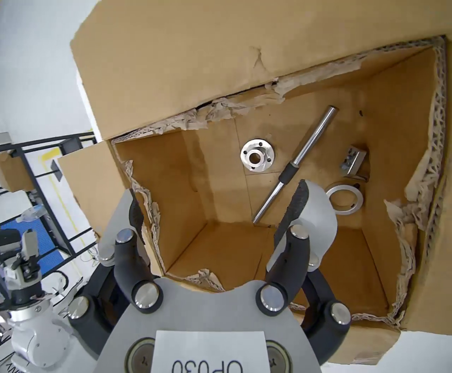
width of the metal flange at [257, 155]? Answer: 2.3 inches
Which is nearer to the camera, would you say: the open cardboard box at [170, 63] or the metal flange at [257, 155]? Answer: The open cardboard box
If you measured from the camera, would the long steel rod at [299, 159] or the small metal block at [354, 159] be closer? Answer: The small metal block
